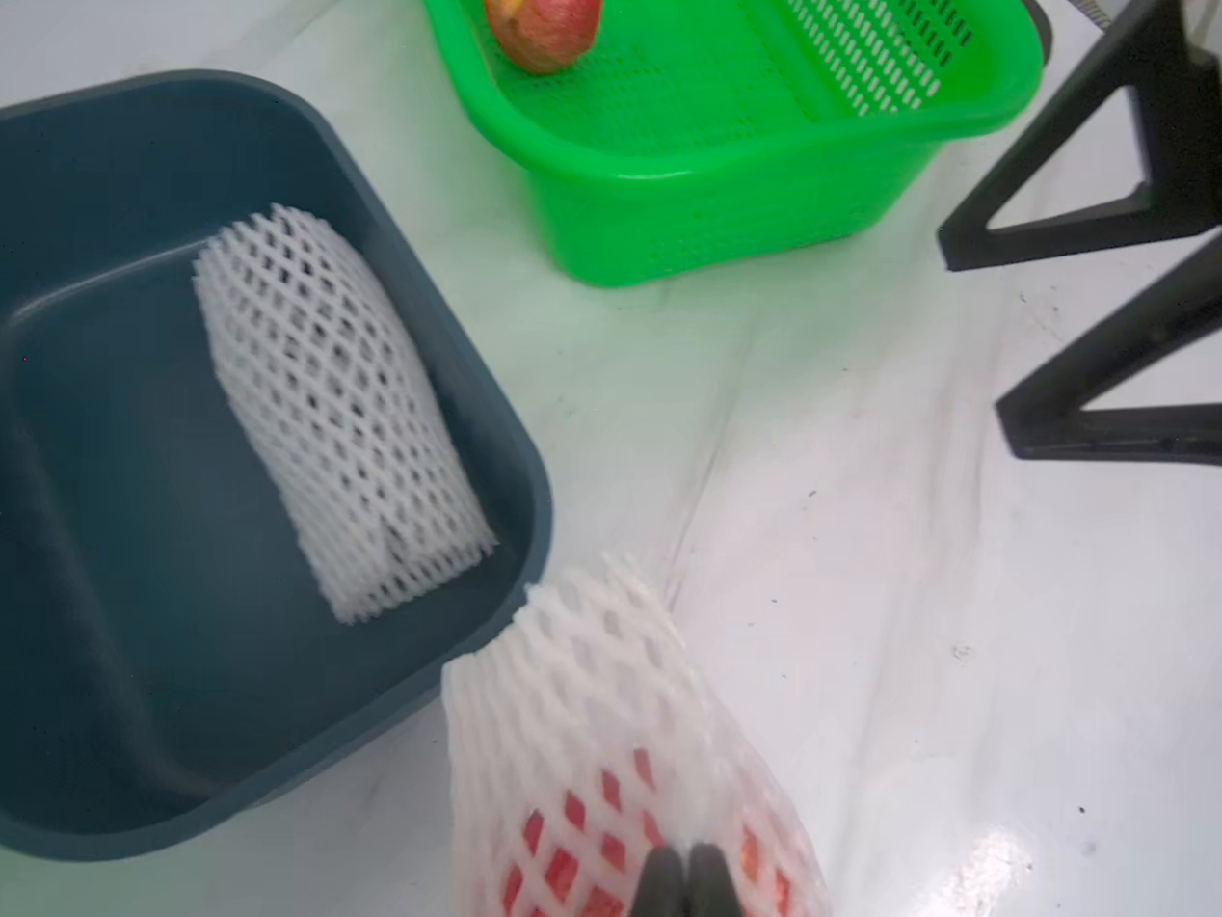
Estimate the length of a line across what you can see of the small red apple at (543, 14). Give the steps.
True size: about 5.7 cm
Opposite edges: (486, 14), (600, 14)
Size in the image = 600 - 486 = 114 px
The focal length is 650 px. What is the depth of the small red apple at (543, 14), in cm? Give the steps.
Distance from the camera = focal length * true size / size in the image = 650 * 5.7 / 114 = 32.5 cm
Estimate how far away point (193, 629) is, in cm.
22.9
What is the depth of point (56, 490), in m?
0.237
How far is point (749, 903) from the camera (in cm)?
9.6
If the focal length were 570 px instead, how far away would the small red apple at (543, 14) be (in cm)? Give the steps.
Distance from the camera = focal length * true size / size in the image = 570 * 5.7 / 114 = 28.5 cm
